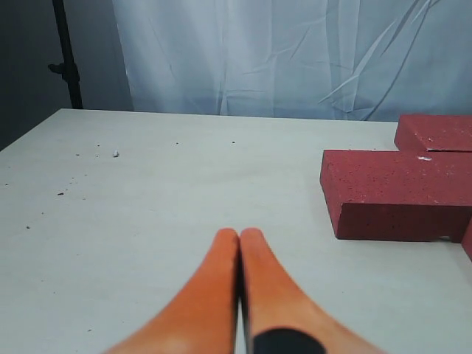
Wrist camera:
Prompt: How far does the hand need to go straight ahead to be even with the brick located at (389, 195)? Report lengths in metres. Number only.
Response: 0.247

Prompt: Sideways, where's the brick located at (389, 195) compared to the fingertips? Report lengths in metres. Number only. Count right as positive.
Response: +0.161

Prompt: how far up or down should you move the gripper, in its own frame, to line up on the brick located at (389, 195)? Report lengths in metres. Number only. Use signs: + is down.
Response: +0.098

